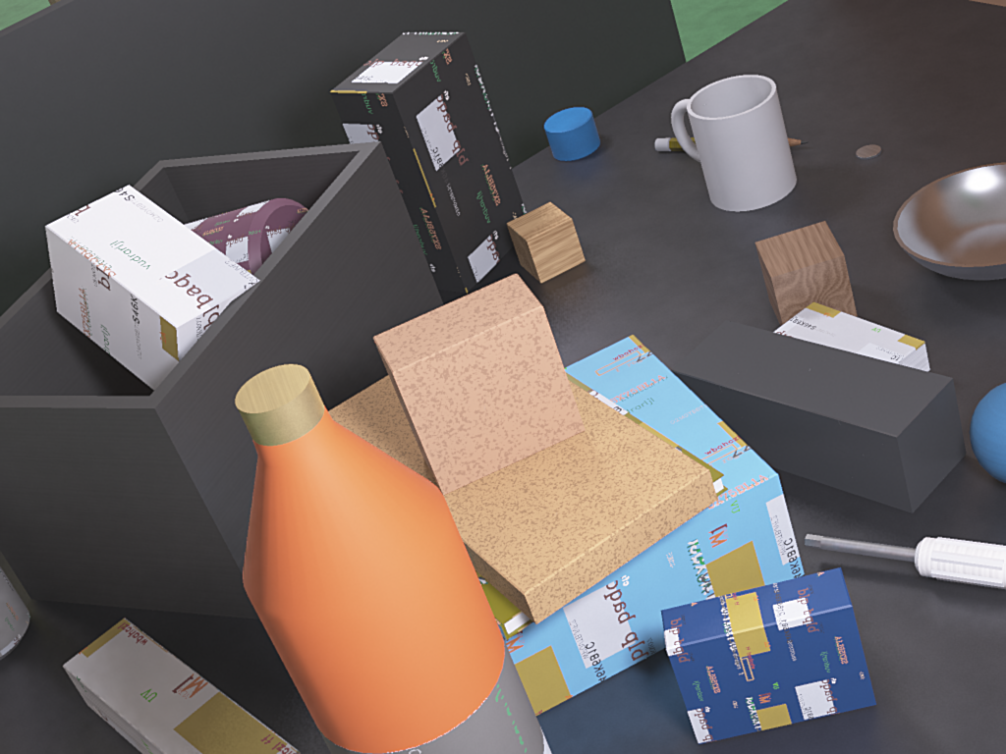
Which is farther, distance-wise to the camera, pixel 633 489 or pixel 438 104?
pixel 438 104

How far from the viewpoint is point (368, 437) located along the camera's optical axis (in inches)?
36.40

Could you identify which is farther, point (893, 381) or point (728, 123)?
point (728, 123)

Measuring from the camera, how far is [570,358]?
1.127 meters

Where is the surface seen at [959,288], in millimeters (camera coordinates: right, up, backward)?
(305, 59, -1055)

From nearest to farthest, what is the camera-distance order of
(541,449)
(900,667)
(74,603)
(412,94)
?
(900,667), (541,449), (74,603), (412,94)

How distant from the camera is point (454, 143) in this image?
3.972ft

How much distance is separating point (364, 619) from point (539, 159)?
33.46 inches

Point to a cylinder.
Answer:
[572,134]

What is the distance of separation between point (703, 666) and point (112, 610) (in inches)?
17.77

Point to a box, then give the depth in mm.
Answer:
(438, 150), 1198 mm

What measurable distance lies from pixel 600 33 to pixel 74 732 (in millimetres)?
1080

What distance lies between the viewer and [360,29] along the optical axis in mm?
1606

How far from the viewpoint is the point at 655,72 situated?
183.6 cm

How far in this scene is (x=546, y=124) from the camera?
1384mm

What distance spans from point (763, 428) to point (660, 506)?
6.63 inches

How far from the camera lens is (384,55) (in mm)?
1215

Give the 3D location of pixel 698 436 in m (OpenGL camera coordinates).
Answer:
(0.109, -0.033, -0.886)

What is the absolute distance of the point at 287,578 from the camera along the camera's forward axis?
60.6 cm
